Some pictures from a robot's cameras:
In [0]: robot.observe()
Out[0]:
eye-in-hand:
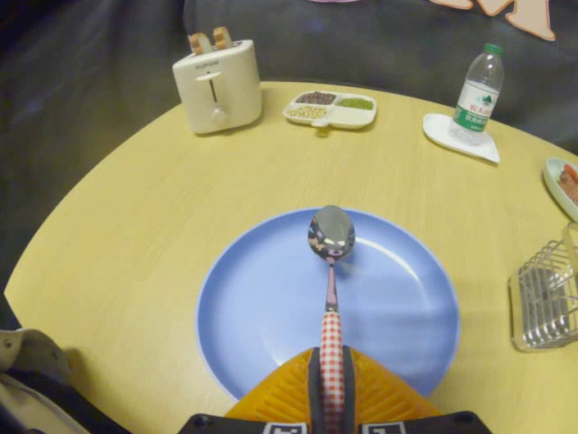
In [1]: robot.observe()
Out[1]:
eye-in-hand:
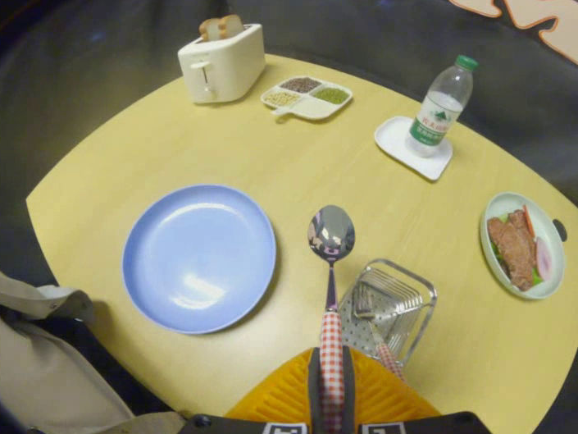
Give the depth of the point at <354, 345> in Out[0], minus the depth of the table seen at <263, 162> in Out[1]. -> -239 mm.
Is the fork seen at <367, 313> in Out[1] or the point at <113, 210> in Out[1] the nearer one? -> The fork seen at <367, 313> in Out[1].
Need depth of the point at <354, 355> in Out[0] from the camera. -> ~116 mm.
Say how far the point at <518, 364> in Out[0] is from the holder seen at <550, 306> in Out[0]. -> ~79 mm.
